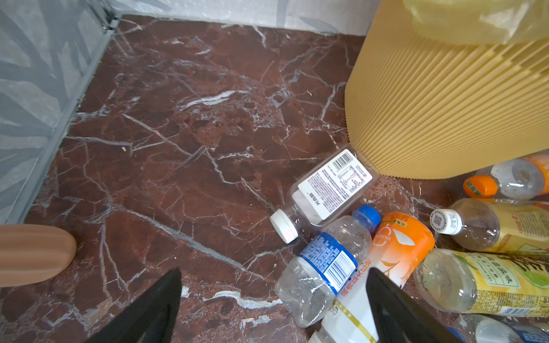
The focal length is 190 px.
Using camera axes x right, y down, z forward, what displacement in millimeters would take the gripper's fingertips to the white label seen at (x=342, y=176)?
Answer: (95, -44, 169)
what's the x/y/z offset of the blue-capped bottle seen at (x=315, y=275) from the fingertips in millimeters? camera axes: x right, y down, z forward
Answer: (46, 54, 112)
